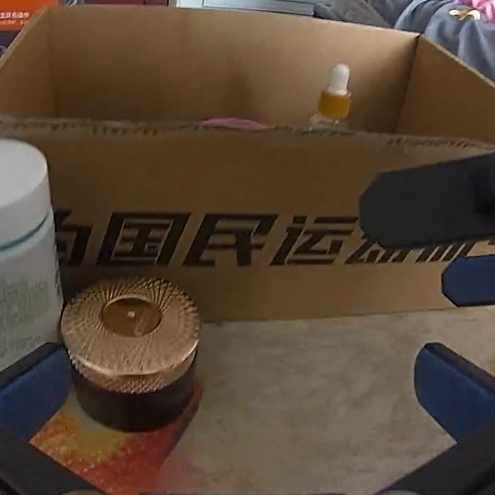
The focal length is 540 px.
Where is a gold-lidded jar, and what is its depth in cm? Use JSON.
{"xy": [131, 334], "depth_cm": 20.5}
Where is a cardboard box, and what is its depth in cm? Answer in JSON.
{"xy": [247, 220], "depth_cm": 23.9}
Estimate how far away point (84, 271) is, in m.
0.240
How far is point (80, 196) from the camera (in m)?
0.218
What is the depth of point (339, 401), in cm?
24.3
